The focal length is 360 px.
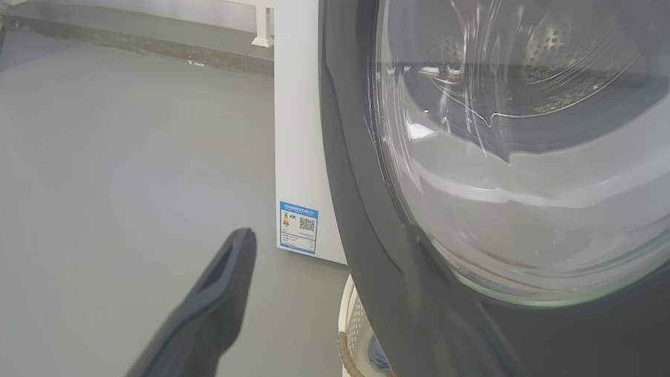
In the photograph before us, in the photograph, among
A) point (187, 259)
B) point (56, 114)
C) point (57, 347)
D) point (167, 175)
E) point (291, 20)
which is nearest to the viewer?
point (291, 20)

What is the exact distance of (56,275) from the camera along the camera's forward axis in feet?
2.005

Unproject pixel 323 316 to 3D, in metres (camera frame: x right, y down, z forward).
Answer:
(-0.019, 0.206, 0.603)

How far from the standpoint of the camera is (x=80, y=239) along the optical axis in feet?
2.202

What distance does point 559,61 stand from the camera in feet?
1.347

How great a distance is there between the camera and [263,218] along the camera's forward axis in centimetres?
74.9

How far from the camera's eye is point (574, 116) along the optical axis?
16.60 inches

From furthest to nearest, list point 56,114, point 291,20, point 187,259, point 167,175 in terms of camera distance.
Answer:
1. point 56,114
2. point 167,175
3. point 187,259
4. point 291,20

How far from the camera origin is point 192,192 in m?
0.787

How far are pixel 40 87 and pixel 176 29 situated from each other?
0.460 meters

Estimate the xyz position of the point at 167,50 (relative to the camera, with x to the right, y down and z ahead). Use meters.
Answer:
(-0.576, -0.475, 1.243)

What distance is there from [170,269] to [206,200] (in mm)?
176

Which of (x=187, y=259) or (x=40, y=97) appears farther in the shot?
(x=40, y=97)

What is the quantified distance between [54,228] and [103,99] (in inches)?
20.10

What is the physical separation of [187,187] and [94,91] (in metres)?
0.573

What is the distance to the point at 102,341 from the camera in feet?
1.765

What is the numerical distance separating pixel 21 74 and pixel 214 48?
2.036ft

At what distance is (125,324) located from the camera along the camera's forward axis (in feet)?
1.843

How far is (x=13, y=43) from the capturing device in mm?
1312

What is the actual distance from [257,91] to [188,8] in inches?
18.67

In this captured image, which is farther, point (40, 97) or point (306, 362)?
point (40, 97)

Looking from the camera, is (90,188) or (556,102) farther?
(90,188)

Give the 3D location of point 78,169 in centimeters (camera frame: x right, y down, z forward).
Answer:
(-57.0, -4.2, 80.9)
